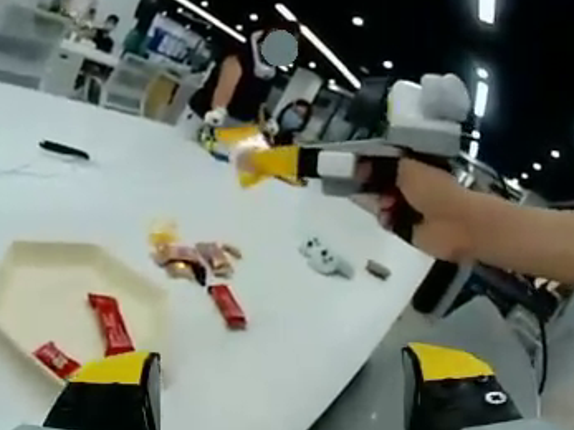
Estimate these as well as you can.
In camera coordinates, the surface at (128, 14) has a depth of 443 cm.
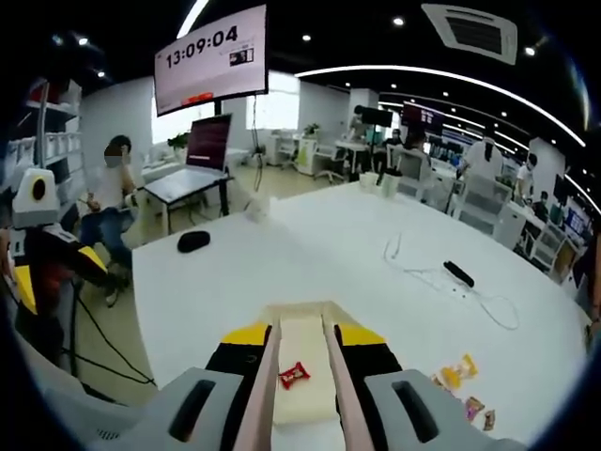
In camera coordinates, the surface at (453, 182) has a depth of 194 cm.
